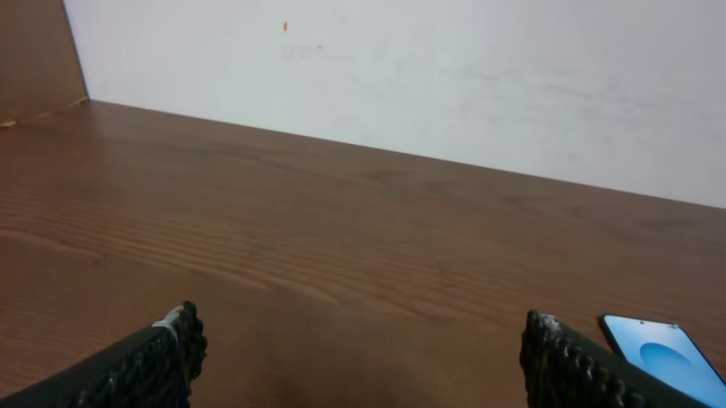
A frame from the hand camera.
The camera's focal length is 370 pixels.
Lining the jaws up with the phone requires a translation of 25.0 centimetres to the right and 17.6 centimetres down.
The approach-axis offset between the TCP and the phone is 16.1 centimetres.
